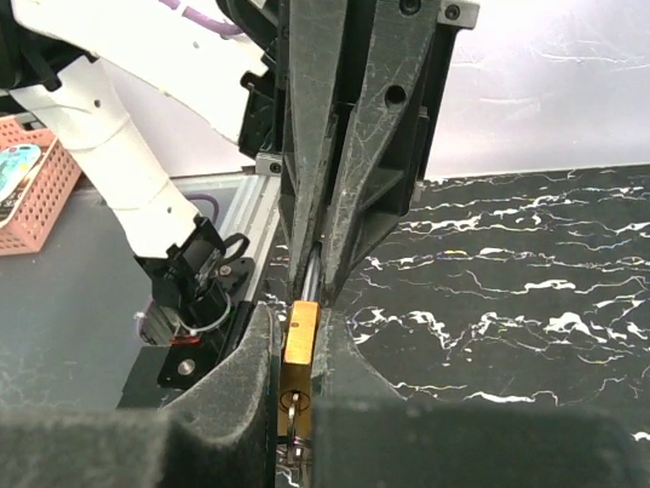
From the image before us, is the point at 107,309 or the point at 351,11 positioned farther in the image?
the point at 107,309

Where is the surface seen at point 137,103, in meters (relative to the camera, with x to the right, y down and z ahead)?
(-0.291, -0.218, 0.823)

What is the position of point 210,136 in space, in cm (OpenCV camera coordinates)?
(-18.3, -17.2, 84.6)

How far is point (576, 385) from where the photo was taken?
48.6 cm

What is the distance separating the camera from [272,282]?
0.680m

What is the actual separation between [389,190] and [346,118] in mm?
42

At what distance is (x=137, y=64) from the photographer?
35.7cm

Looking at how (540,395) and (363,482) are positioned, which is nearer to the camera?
(363,482)

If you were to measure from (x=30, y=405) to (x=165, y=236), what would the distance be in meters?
0.294

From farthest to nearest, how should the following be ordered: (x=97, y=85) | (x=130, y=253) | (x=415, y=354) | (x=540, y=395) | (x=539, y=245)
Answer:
(x=130, y=253)
(x=539, y=245)
(x=415, y=354)
(x=540, y=395)
(x=97, y=85)

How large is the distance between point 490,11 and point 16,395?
742 mm

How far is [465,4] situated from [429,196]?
1.758ft

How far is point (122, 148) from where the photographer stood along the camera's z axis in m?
0.480

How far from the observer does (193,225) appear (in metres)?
0.555

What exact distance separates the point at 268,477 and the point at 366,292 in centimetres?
55.4

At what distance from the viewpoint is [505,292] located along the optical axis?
0.581 m

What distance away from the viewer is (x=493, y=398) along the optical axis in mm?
496

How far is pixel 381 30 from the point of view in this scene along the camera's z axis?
0.191 metres

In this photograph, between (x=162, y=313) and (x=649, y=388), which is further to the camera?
(x=162, y=313)

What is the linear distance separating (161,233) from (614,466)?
1.735 ft

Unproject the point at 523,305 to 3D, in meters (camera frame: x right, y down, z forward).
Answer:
(0.215, 0.067, 0.563)

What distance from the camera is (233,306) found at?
65.0cm

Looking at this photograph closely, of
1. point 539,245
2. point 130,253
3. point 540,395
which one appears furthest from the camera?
point 130,253
